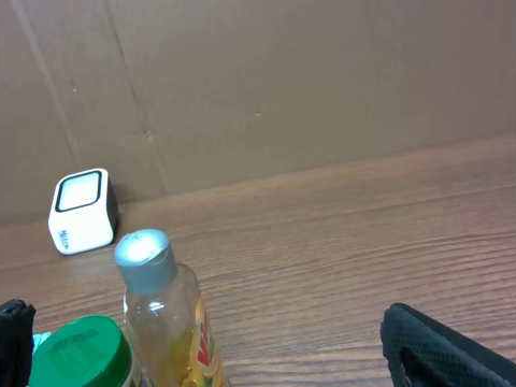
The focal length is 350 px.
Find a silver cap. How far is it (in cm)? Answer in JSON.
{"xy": [144, 254], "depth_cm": 18.4}
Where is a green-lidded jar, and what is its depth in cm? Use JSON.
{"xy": [84, 356], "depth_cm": 23.4}
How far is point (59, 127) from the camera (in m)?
0.619
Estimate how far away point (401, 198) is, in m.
0.470
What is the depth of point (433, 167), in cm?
52.9
